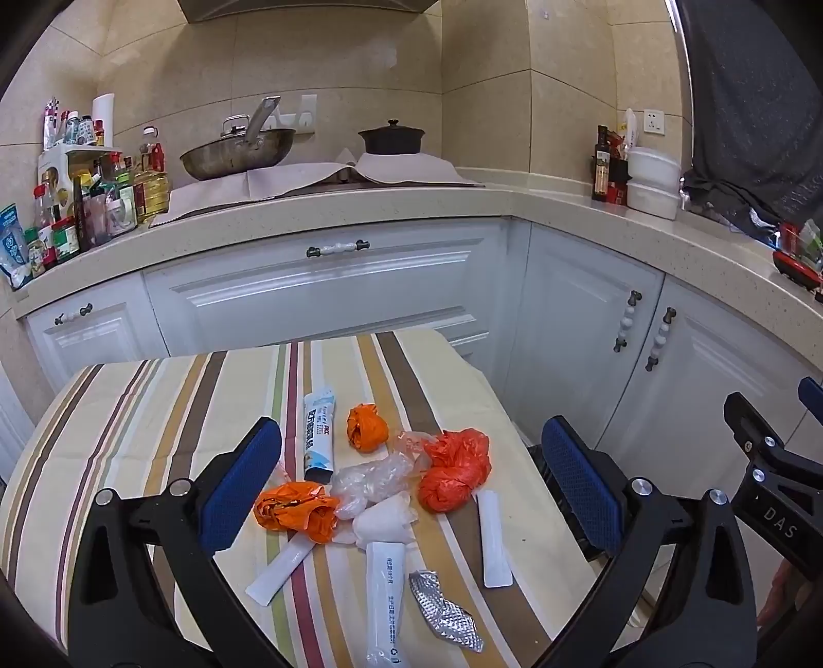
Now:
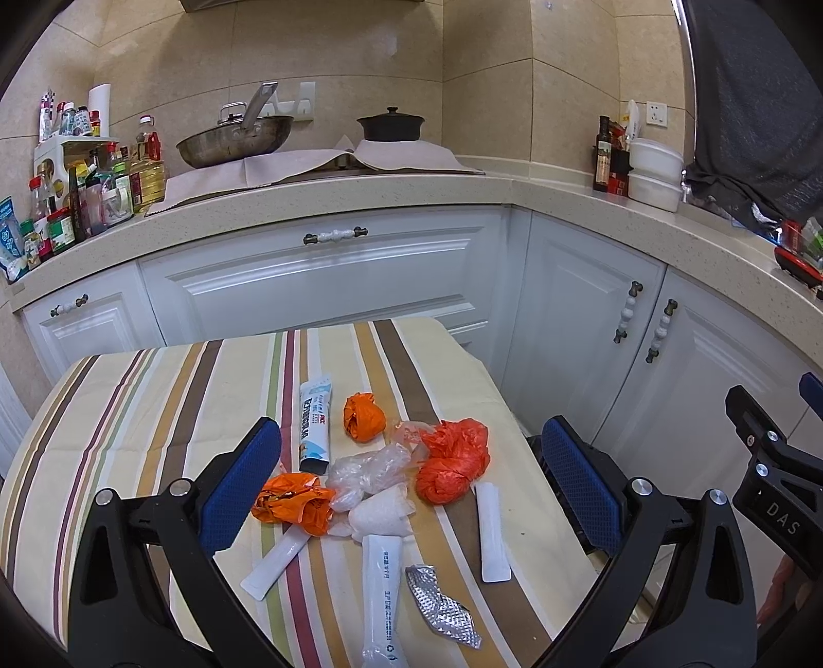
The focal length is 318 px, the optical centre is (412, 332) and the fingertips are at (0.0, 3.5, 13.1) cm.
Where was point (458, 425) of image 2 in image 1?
[459, 434]
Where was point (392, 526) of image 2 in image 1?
[395, 533]
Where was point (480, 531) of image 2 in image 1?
[482, 538]
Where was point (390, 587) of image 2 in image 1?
[393, 592]
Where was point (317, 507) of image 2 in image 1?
[322, 515]
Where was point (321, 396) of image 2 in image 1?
[324, 407]
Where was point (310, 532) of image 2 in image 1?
[315, 539]
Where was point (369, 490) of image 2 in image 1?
[372, 499]
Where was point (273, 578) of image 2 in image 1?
[278, 585]
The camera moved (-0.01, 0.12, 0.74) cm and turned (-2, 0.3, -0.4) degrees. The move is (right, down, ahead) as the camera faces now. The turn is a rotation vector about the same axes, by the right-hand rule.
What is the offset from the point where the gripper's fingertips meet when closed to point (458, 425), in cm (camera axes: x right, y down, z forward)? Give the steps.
Same point in image 1: (459, 434)
Lens distortion: small
With the camera's turn undone = (459, 434) rotated by (2, -0.3, 0.4) degrees = (456, 422)
Parallax in y = 422 - 425 = -3 px, too small to triangulate
Depth: about 26.4 cm
Right of the camera: about 3.9 cm
Down from the camera: about 8.0 cm
Offset = (right, down, depth) - fingertips = (3.9, 8.0, 26.4) - (0.0, 3.5, 13.1) = (3.9, 4.5, 13.3) cm
Between the fingers? no
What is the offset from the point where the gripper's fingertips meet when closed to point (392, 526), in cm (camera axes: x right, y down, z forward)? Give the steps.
Same point in image 1: (395, 533)
Lens distortion: too large to triangulate
Depth: about 19.9 cm
Right of the camera: about -1.5 cm
Down from the camera: about 14.1 cm
Offset = (right, down, depth) - fingertips = (-1.5, 14.1, 19.9) - (0.0, 3.5, 13.1) = (-1.5, 10.6, 6.8) cm
Between the fingers? no
